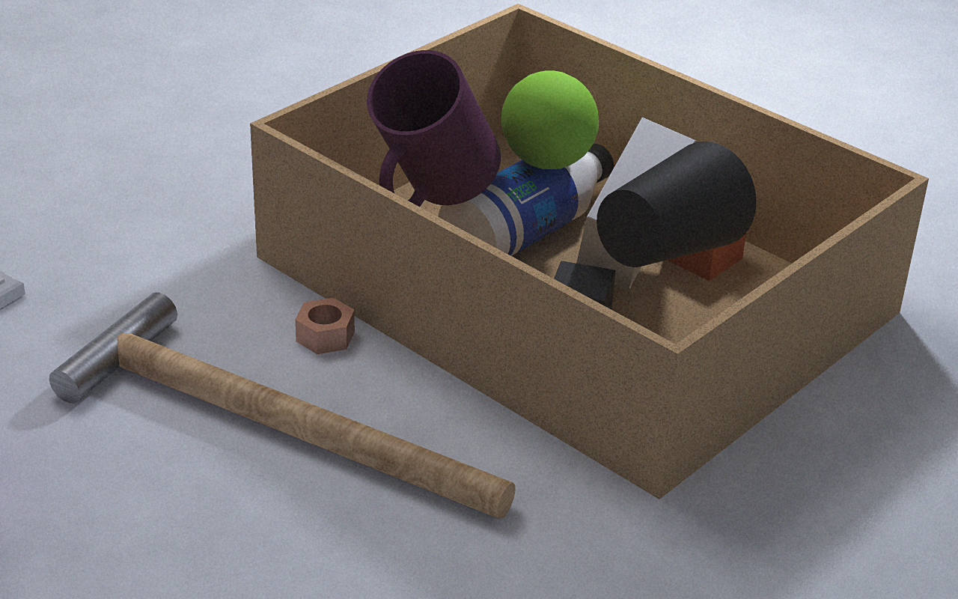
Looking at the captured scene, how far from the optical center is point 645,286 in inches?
51.59

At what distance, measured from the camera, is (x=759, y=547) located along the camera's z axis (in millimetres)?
1080

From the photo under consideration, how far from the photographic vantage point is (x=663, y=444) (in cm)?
108.9

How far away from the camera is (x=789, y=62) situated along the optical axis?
1.64 meters

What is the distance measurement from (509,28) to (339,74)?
0.21m

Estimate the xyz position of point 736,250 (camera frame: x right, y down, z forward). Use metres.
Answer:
(0.202, -0.039, 1.332)

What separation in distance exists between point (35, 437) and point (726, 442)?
469mm

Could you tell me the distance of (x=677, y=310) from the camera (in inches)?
50.62

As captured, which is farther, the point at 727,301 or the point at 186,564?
the point at 727,301

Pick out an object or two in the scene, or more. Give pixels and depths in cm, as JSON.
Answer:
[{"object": "bottle", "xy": [530, 201], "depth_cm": 130.8}, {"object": "nut", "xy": [325, 326], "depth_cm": 122.5}]

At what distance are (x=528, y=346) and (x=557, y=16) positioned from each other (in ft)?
2.11

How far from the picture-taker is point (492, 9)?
170.9 cm

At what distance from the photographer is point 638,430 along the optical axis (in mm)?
1101

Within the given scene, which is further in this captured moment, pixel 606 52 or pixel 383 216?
pixel 606 52

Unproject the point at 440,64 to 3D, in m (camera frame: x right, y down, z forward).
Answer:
(-0.028, -0.173, 1.245)

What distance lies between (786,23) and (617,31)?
0.17 meters

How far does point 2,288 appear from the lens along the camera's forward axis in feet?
4.14

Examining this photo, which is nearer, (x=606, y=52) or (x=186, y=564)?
(x=186, y=564)
